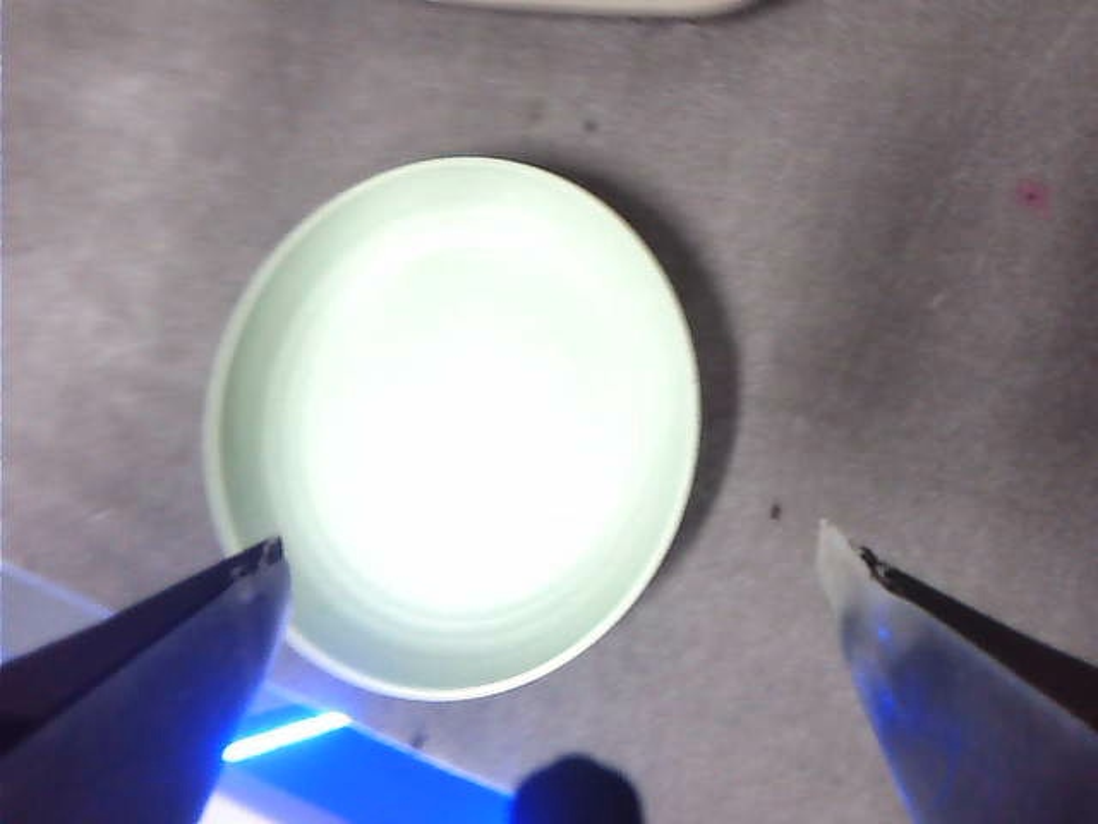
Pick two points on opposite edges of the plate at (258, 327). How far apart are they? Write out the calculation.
Real size ≈ 20.3 cm
Edge pixels: (309, 216), (602, 635)
Apparent size = √((602 − 309)² + (635 − 216)²) = 511 px
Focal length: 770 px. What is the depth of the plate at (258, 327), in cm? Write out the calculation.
Distance from the camera = focal length × real size ÷ apparent size = 770 × 20.3 ÷ 511 = 30.6 cm
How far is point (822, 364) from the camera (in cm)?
27.2
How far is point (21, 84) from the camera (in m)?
0.42
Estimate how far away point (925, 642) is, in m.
0.10
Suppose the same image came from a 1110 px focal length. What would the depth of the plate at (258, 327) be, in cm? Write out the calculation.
Distance from the camera = focal length × real size ÷ apparent size = 1110 × 20.3 ÷ 511 = 44.1 cm
